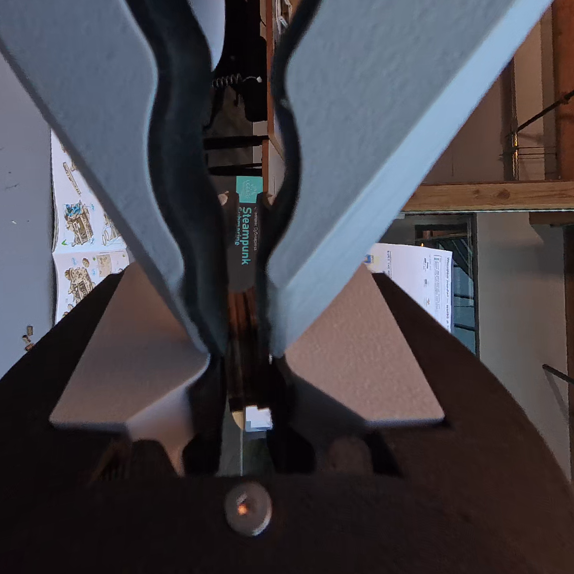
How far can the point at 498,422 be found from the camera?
71mm

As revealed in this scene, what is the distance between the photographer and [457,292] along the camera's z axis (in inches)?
170.21

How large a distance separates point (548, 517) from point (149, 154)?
2.76 inches

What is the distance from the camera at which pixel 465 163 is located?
460.7 cm

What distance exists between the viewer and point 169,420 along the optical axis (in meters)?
0.070

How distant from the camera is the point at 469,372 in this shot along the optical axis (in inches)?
3.07

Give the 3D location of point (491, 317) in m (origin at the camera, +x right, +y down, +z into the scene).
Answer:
(1.971, 0.245, 4.156)

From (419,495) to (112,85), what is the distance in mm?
63

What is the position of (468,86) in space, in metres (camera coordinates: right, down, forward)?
(0.018, -0.021, 0.039)

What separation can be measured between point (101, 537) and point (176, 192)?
43 mm

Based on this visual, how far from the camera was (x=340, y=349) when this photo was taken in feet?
0.262

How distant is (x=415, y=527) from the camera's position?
2.14 inches

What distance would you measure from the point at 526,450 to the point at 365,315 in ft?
0.110

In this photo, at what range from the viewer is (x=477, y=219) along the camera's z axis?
4079 millimetres

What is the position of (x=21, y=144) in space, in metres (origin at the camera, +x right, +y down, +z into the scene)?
(-0.245, -0.132, 0.330)

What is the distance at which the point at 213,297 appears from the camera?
66 mm
